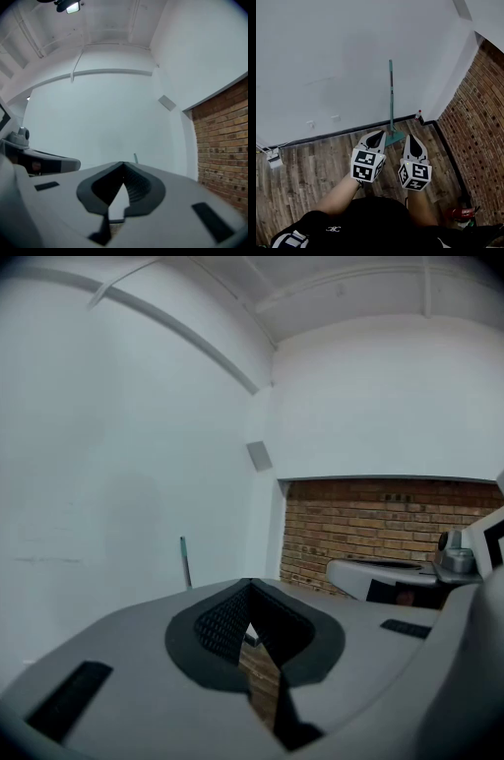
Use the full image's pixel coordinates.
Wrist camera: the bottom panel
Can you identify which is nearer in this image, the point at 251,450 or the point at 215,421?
the point at 215,421

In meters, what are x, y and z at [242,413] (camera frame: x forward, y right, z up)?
(0.940, -0.062, 0.663)

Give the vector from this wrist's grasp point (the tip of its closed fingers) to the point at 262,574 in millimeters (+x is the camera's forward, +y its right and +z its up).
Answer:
(879, 70, -414)

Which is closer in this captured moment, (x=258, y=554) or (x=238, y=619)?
(x=238, y=619)

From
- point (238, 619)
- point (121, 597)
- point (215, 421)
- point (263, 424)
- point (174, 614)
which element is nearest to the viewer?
point (174, 614)

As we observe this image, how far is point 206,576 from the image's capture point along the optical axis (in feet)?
2.573

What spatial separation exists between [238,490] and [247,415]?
1.875ft

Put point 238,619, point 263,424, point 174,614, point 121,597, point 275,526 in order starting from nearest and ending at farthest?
point 174,614 < point 238,619 < point 121,597 < point 263,424 < point 275,526

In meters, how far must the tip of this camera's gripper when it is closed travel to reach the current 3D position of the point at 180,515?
0.637

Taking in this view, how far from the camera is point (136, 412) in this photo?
0.441 meters

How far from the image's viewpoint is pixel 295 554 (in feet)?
3.469

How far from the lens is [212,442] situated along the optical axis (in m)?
0.770

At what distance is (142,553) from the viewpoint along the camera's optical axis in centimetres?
51.2

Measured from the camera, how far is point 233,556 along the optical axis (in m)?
0.951

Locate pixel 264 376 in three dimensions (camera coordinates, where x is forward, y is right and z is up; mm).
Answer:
(1012, 112, 1114)

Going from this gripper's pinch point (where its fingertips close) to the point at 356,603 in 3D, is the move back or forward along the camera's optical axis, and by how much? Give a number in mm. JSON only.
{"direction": "back", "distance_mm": 47}

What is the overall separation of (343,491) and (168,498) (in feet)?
3.357

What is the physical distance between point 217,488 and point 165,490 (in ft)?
0.953

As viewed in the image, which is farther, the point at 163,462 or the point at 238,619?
the point at 163,462

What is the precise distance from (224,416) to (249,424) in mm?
217

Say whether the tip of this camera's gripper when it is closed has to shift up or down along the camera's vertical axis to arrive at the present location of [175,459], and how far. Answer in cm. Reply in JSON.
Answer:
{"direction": "up", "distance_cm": 27.4}

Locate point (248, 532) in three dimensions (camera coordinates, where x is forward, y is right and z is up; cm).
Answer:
(106.0, -2.4, -17.4)

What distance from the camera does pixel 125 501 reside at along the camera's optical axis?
45.7 centimetres

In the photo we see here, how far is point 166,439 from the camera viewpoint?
0.565 m

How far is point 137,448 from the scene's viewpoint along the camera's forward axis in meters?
0.472

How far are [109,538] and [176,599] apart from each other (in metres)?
0.589

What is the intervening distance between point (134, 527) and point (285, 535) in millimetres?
970
